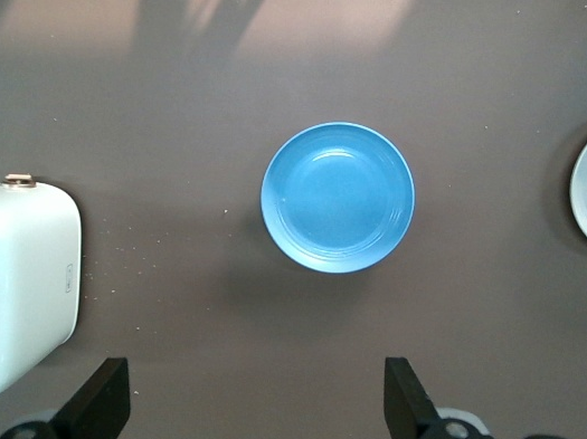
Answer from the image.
(1) Does dragging the toaster rightward take it away from the middle of the image?
a) yes
b) no
Solution: b
(2) If the robot turns its camera a little to the left, does the toaster move toward the middle of the view?
a) yes
b) no
Solution: a
